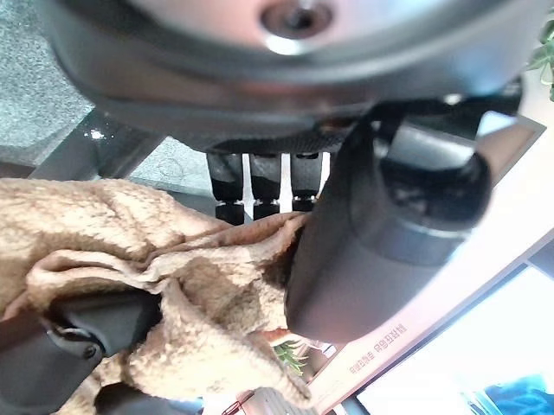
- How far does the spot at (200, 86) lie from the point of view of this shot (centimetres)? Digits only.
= 5.0
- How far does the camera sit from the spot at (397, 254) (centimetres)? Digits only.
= 6.0
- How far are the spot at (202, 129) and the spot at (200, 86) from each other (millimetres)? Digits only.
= 13
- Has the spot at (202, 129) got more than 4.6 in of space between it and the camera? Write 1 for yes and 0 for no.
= 0
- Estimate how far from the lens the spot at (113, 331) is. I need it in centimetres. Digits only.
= 8.8
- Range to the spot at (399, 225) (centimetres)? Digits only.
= 5.5
